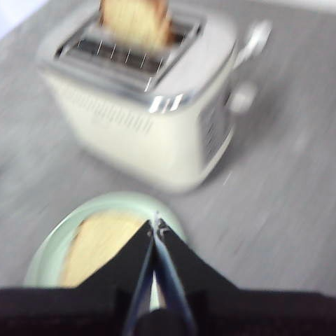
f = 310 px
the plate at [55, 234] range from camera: 0.44 meters
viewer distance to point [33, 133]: 0.60 meters
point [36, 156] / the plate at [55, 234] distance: 0.19 meters
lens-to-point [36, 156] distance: 0.56 meters
